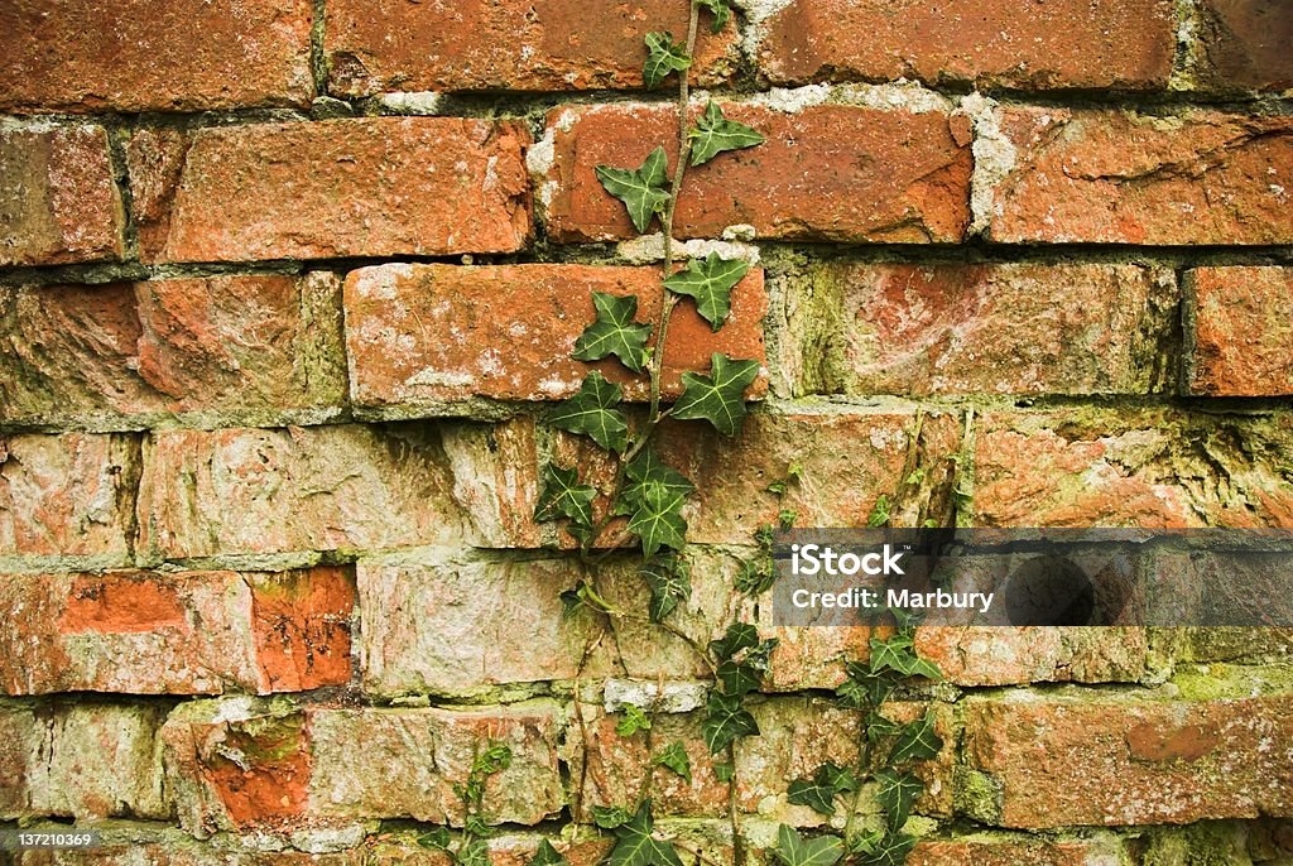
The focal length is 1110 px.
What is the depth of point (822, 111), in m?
0.579
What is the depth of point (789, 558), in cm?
60.5
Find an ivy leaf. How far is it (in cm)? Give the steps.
Position in the image: (717, 393)
Endpoints: (682, 418), (755, 361)
Span in pixels = sqrt((755 - 682)^2 + (418 - 361)^2) = 93 px
Physical span: about 4.8 cm
Depth = focal length * physical span / span in pixels = 1110 * 4.8 / 93 = 57.3 cm
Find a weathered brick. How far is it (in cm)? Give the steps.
Position in the image: (774, 173)
Endpoints: (546, 169), (969, 177)
Span in pixels = sqrt((969 - 546)^2 + (177 - 169)^2) = 423 px
Physical span: about 22.2 cm
Depth = focal length * physical span / span in pixels = 1110 * 22.2 / 423 = 58.3 cm
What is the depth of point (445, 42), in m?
0.579
